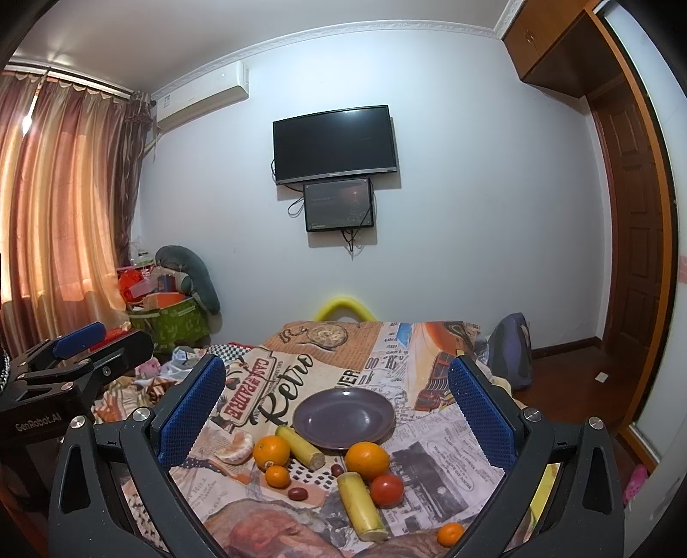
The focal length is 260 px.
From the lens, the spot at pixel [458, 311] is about 1.5 meters away.
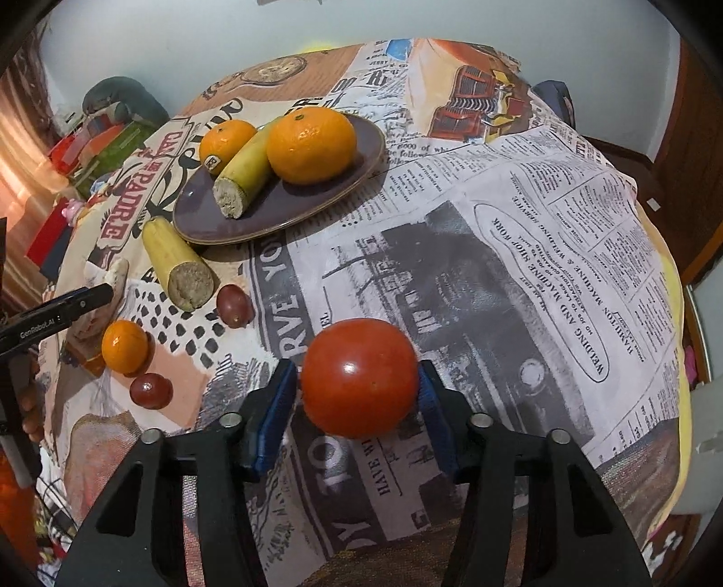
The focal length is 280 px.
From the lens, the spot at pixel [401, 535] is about 0.1 meters away.
